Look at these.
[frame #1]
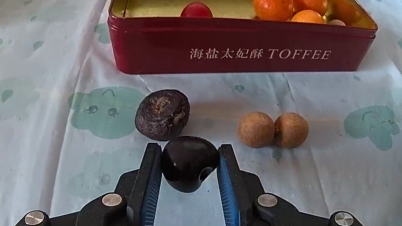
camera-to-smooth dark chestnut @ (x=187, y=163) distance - 4 in
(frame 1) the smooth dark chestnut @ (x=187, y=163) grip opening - 1 in
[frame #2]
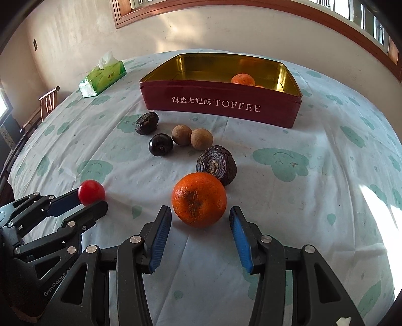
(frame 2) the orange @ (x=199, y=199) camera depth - 4 in
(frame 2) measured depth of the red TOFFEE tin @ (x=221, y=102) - 7 in
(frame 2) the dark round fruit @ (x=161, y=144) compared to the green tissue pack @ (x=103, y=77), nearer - the dark round fruit
